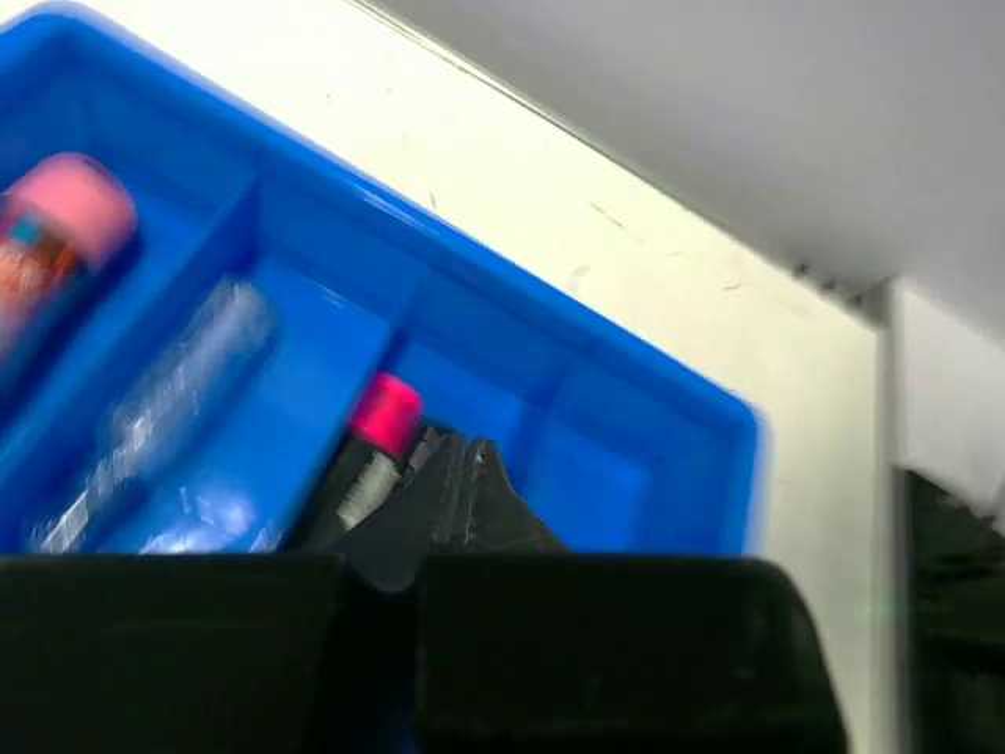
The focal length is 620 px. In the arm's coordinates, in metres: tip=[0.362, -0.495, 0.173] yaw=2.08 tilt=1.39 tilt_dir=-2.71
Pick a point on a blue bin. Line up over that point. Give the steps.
Blue bin: pixel (633, 454)
Where the gripper would land: (351, 567)
Gap right in the image ≈ 0.148 m
Gap up in the image ≈ 0.072 m
Image right, in the arm's axes = (cos(yaw), sin(yaw)) = (cos(2.08), sin(2.08)) = (-0.487, 0.873)
Image up, in the arm's axes = (-sin(yaw), cos(yaw)) = (-0.873, -0.487)
Move = gap right * image right + gap up * image up = 0.148 * (-0.487, 0.873) + 0.072 * (-0.873, -0.487) = (-0.135, 0.094) m
Target = tip + move = (0.362, -0.495) + (-0.135, 0.094) = (0.227, -0.401) m
Length of the move = sqrt((-0.135)^2 + 0.094^2) = 0.165 m
Lined up to begin with (within 0.02 m)? 0.165 >= 0.02, so no
